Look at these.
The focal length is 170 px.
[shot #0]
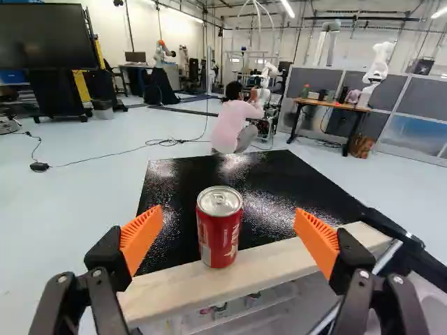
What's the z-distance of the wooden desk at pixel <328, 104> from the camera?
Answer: 2.55 m
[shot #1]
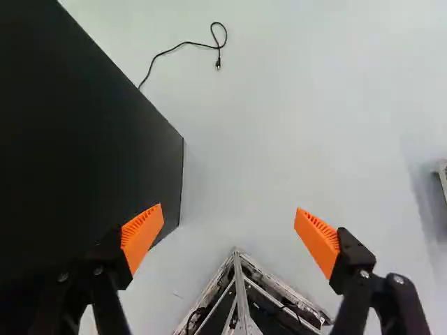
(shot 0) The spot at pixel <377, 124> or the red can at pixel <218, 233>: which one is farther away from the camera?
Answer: The spot at pixel <377, 124>
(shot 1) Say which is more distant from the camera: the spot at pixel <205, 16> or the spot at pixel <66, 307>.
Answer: The spot at pixel <205, 16>
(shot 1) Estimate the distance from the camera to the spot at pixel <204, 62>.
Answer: 0.95 m
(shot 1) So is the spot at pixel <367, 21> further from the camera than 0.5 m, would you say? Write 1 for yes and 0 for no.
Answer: 1
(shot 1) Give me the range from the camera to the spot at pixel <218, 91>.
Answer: 0.94 m
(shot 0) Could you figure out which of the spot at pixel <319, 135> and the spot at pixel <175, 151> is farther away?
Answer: The spot at pixel <319, 135>
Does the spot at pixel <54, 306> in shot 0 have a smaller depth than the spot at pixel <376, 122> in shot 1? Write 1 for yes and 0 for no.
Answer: 1
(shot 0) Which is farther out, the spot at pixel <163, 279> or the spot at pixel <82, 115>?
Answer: The spot at pixel <82, 115>
